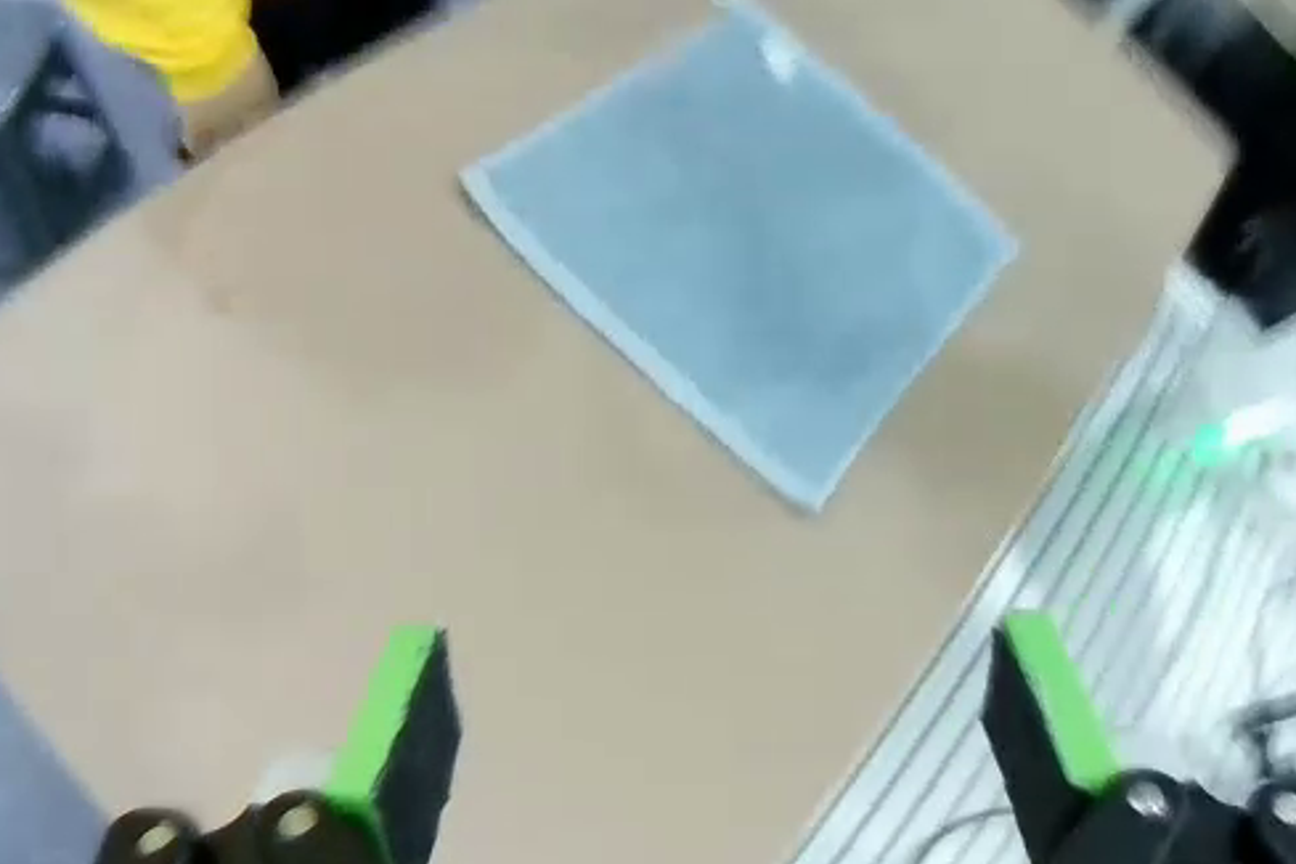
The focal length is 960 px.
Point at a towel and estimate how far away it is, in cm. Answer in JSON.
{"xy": [743, 242], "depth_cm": 70.9}
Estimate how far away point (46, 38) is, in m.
1.033
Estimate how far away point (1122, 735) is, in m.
0.796
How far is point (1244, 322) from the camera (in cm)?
108.2
